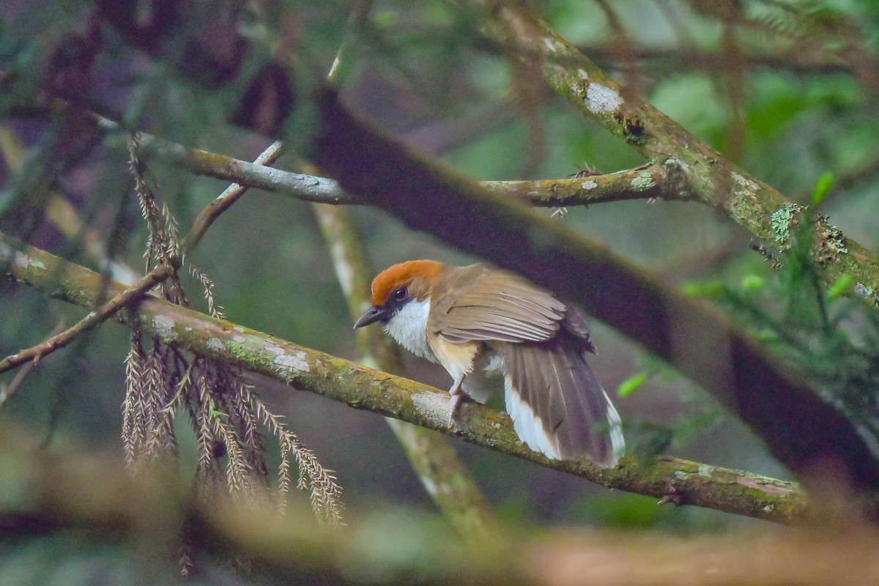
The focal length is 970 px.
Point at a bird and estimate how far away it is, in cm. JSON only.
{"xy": [507, 349], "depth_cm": 75.5}
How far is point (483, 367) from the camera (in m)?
0.769
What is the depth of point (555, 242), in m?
0.534
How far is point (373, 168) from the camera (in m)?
0.516
